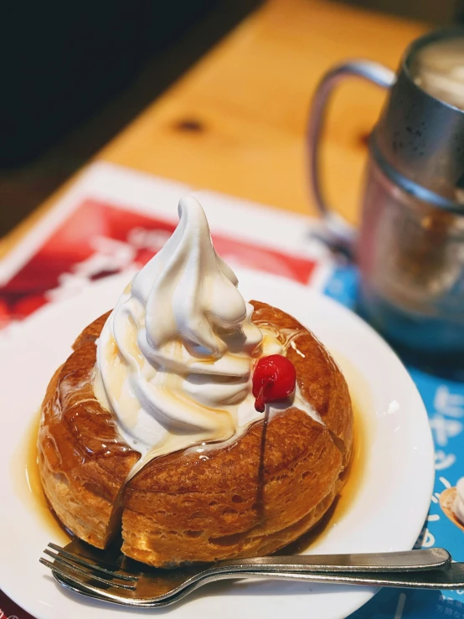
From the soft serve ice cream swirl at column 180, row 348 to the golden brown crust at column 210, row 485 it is 2 inches.
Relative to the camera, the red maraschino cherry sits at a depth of 13 inches.
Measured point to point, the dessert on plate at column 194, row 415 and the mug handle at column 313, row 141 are 9 inches apart.
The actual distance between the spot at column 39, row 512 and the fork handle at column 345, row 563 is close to 5 inches.
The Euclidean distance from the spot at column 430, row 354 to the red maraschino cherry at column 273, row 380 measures 6 inches.
